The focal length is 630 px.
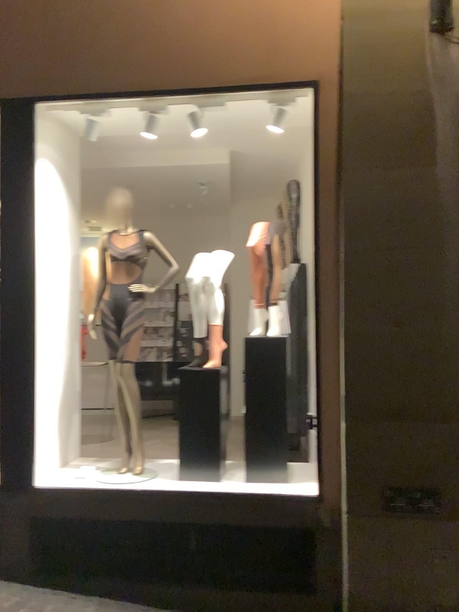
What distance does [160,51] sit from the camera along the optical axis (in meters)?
3.76

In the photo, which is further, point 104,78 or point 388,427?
point 104,78

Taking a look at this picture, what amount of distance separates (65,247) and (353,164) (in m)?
2.09

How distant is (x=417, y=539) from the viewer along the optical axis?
3351 millimetres

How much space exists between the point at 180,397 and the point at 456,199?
201 centimetres

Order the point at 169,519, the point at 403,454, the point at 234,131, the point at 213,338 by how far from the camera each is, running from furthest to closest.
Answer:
the point at 234,131 → the point at 213,338 → the point at 169,519 → the point at 403,454

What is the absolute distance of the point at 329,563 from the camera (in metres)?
3.54

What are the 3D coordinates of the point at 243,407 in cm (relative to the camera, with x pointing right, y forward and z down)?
(8, 388, 62)

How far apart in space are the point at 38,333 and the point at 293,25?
2440mm

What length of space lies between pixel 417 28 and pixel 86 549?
11.8 feet

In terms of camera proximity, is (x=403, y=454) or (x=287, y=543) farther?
(x=287, y=543)

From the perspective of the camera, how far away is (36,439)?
394 centimetres

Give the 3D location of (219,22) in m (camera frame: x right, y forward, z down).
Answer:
(-0.06, 3.71, -1.68)

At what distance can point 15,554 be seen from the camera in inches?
151

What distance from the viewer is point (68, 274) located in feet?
14.7

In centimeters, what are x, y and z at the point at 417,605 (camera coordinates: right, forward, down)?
(99, 333, 157)

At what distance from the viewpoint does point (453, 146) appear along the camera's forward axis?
347 cm

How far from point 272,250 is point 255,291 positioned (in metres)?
0.29

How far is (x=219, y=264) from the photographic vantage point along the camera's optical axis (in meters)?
4.13

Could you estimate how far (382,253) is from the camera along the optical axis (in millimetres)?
3476

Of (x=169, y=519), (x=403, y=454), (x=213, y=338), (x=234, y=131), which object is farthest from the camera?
(x=234, y=131)

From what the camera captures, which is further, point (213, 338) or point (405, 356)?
point (213, 338)

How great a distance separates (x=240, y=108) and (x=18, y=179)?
1444 millimetres
